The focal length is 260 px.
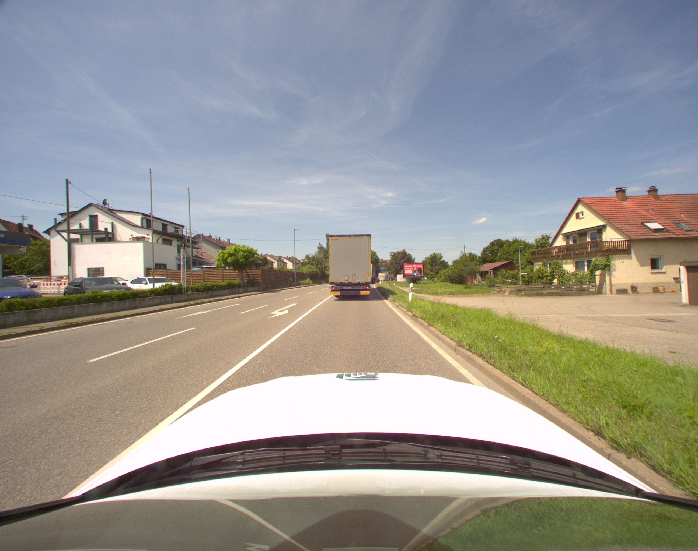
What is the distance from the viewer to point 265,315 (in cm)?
1014

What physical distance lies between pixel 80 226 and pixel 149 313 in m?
30.3

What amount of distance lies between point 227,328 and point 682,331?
49.7 ft

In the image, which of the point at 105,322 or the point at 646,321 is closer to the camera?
the point at 105,322

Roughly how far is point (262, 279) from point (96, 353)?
2135 centimetres

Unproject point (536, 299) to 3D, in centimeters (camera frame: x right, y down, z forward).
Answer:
(1353, 187, 1931)

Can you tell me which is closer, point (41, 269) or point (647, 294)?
point (647, 294)

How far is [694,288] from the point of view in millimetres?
14603

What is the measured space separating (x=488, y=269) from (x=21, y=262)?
73.1 meters

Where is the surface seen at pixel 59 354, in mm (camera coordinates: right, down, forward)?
(-5950, 1606, 5288)

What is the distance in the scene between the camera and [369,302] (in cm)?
1494

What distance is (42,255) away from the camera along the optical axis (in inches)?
1219

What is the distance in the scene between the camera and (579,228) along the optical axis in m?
26.8

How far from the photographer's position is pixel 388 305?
13.1 metres

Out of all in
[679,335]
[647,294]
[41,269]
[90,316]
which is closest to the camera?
[679,335]

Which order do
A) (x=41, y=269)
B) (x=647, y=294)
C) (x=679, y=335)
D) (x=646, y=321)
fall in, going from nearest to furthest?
(x=679, y=335)
(x=646, y=321)
(x=647, y=294)
(x=41, y=269)

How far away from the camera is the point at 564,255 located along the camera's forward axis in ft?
85.7

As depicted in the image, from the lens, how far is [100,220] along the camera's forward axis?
98.3 feet

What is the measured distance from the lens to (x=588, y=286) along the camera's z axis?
78.0ft

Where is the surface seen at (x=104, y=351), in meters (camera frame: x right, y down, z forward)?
(-5.20, 1.59, 5.44)

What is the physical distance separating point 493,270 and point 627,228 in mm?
32708

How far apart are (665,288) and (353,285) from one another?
25949 millimetres

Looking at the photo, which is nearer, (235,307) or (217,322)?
(217,322)
